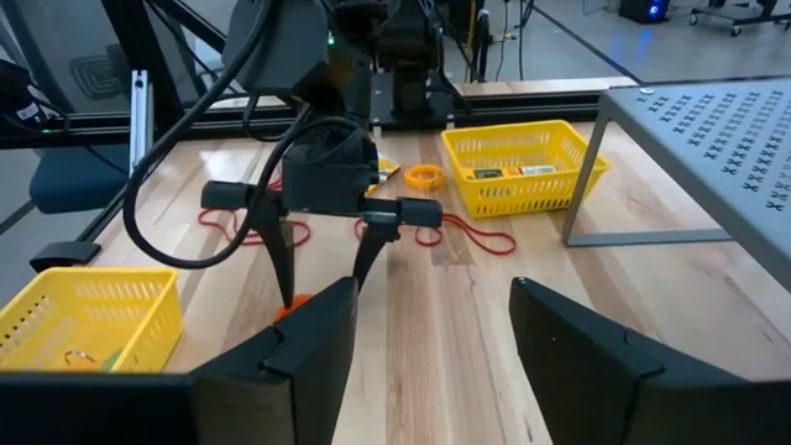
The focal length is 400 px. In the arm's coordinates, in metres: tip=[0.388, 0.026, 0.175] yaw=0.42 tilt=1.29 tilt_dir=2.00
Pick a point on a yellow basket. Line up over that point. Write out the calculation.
Yellow basket: pixel (520, 148)
Where the gripper would land: below the image
Gap right in the image ≈ 0.139 m
Gap up in the image ≈ 0.380 m
Image right, in the arm's axes = (cos(yaw), sin(yaw)) = (cos(0.42), sin(0.42)) = (0.913, 0.408)
Image up, in the arm's axes = (-sin(yaw), cos(yaw)) = (-0.408, 0.913)
Move = gap right × image right + gap up × image up = 0.139 × (0.913, 0.408) + 0.380 × (-0.408, 0.913) = (-0.028, 0.404) m
Target = tip + move = (0.388, 0.026) + (-0.028, 0.404) = (0.360, 0.430) m
Length of the move = √((-0.028)² + 0.404²) = 0.405 m
Lined up before moving (within 0.02 m)? 0.405 ≥ 0.02, so no
